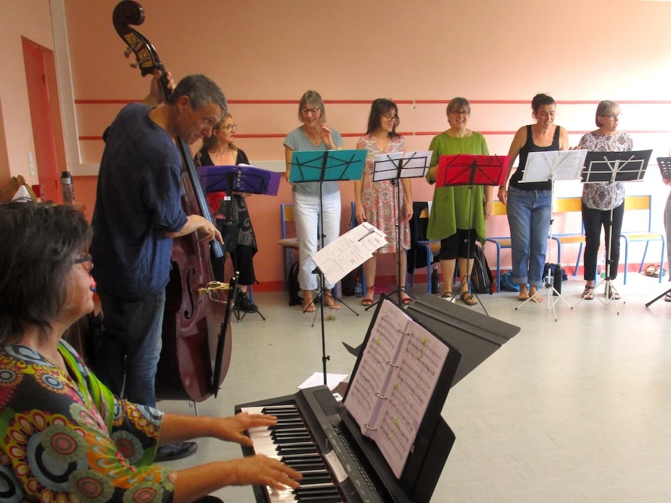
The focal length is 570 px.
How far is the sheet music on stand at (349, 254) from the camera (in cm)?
224.0
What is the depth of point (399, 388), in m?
1.178
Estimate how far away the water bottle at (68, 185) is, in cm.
376.0
